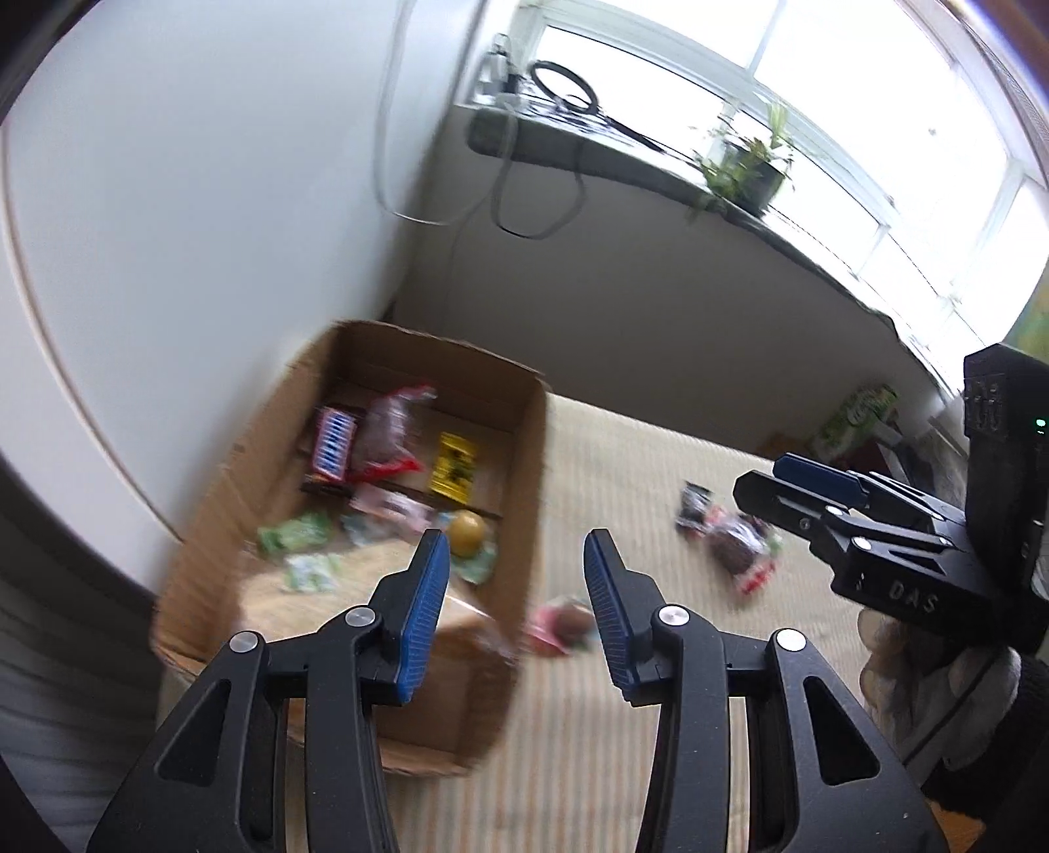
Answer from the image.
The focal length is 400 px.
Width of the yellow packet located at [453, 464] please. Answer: I'd put it at 1.1 inches.
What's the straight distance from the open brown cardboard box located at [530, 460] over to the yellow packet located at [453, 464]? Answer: They're about 2.1 inches apart.
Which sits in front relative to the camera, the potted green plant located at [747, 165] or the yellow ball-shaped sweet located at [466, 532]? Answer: The yellow ball-shaped sweet is the nearer one.
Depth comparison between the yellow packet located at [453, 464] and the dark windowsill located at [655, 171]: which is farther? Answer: the dark windowsill
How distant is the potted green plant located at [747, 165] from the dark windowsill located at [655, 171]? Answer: It's about 6.5 inches.
